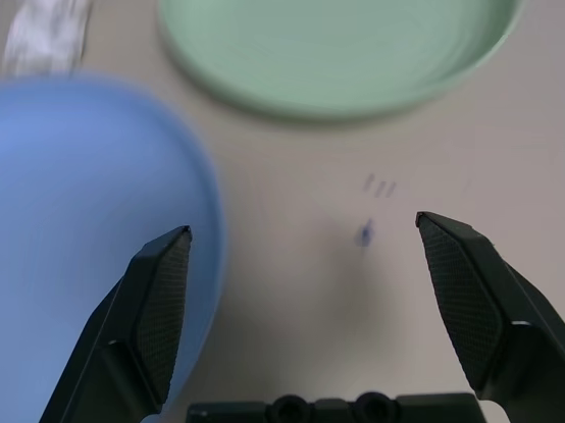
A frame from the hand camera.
1. Depth comparison between the surface at <529, 105> and the surface at <554, 285>: which is farther?
The surface at <529, 105>
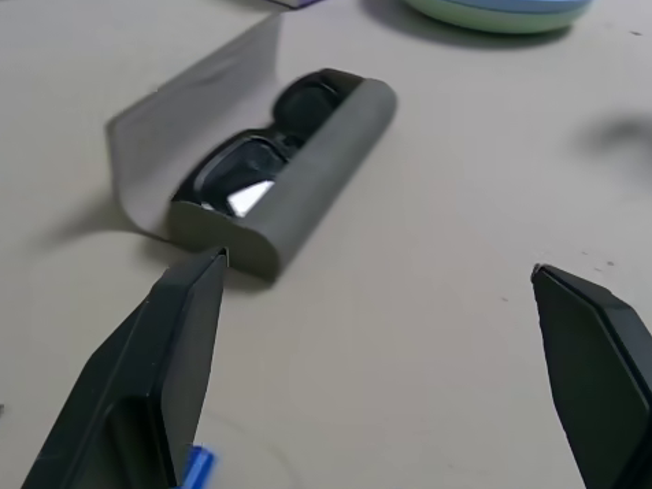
2. Depth comparison between the surface at <451, 452> and the surface at <244, 196>: which is farther?
The surface at <244, 196>
